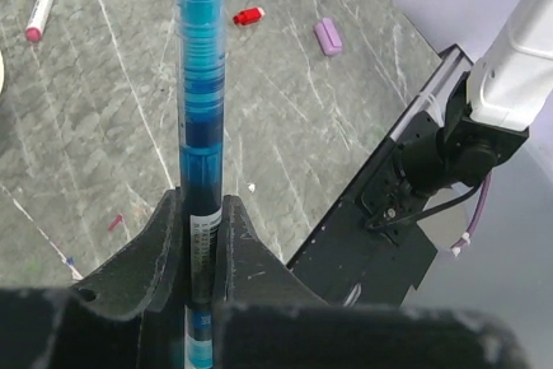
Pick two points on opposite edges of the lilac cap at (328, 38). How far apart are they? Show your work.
Actual size ≈ 4.4 cm
Endpoints: (321, 20), (334, 53)
Size in pixels = √((334 − 321)² + (53 − 20)²) = 35 px
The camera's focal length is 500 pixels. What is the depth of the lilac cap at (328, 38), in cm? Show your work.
Depth = focal length × actual size / size in pixels = 500 × 4.4 / 35 = 62.9 cm
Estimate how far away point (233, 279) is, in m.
0.085
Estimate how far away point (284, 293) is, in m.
0.079
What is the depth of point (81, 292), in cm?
7.8
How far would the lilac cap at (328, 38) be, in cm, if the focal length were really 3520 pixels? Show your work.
Depth = focal length × actual size / size in pixels = 3520 × 4.4 / 35 = 442.5 cm
